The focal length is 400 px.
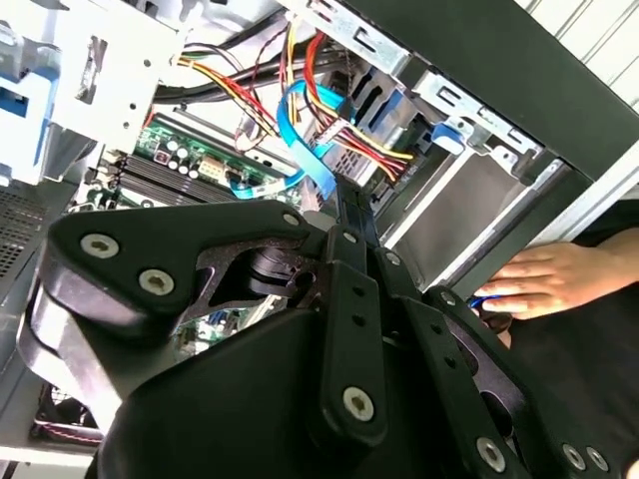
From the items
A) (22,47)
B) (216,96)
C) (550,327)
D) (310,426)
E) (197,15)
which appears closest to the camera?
(310,426)

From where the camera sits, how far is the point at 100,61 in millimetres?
156

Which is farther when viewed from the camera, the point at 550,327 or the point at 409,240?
the point at 550,327

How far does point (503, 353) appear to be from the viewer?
108 millimetres

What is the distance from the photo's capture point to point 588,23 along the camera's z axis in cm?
33.0

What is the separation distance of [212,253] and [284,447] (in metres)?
0.046

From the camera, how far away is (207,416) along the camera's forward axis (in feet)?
0.193

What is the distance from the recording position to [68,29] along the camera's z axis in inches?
5.83

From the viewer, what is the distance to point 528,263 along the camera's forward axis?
46.4 centimetres

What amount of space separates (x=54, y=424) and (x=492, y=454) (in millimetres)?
367

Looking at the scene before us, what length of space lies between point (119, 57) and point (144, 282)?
5.01 inches

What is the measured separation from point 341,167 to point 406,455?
0.207 metres

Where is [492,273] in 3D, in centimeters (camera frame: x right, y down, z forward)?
(10.9, 2.3, 24.6)

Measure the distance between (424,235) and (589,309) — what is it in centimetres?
46.6

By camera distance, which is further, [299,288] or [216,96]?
[216,96]

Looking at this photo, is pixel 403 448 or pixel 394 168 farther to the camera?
pixel 394 168

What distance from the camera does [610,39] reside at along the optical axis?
0.340 m

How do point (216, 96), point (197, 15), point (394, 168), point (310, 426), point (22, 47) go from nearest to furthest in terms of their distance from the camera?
1. point (310, 426)
2. point (22, 47)
3. point (394, 168)
4. point (197, 15)
5. point (216, 96)

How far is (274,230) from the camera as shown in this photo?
10.6 cm

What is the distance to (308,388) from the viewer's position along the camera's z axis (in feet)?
0.231

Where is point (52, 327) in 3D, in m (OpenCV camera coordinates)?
(-0.049, 0.016, 0.071)

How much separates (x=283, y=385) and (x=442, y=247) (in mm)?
243

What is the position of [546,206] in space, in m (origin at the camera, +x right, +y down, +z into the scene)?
(0.128, -0.018, 0.219)
